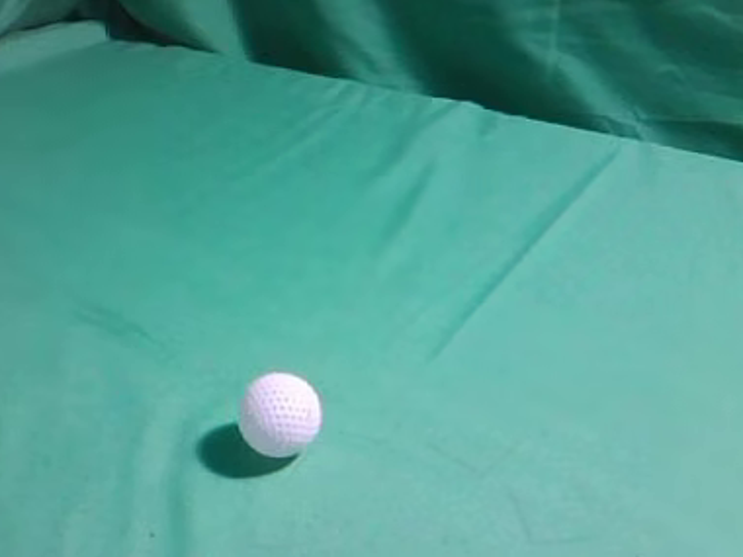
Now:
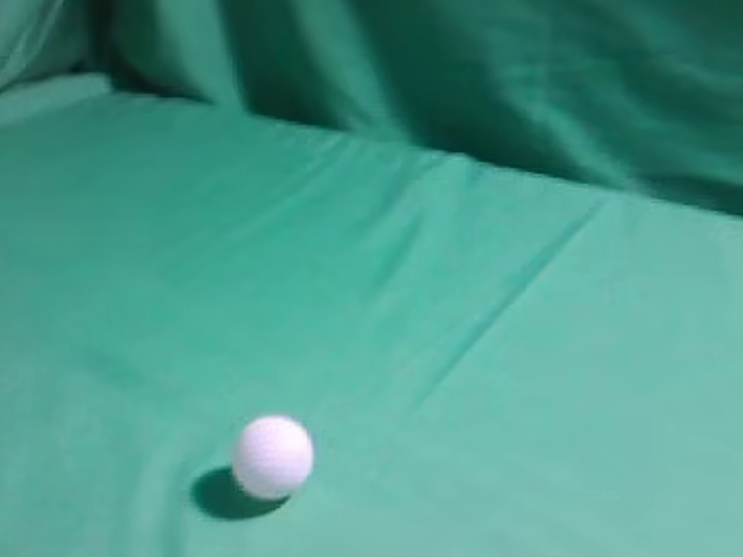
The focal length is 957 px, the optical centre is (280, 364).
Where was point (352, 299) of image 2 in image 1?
[360, 252]
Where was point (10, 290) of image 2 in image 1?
[8, 244]
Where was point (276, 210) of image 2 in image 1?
[281, 161]
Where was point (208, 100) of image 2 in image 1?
[208, 48]
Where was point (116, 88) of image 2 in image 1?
[113, 37]
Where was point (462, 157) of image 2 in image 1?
[472, 104]
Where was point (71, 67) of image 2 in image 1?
[66, 15]
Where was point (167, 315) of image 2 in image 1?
[169, 269]
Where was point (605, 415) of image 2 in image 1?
[622, 368]
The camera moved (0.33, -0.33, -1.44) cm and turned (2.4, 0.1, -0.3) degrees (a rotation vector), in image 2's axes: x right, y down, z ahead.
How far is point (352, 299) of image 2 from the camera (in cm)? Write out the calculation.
In image 1: (360, 252)
Lens distortion: small
With the camera's turn undone = (360, 252) rotated by (-2.4, -0.1, 0.3) degrees = (358, 293)
Parallax in x = 358 - 352 = 6 px, too small to triangulate
Depth by eye ≈ 59.8 cm
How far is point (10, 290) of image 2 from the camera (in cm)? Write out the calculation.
In image 1: (8, 244)
Lens distortion: small
With the camera's turn undone = (8, 244) rotated by (-2.4, -0.1, 0.3) degrees = (8, 283)
Parallax in y = 283 - 290 = -7 px, too small to triangulate
Depth by eye ≈ 65.2 cm
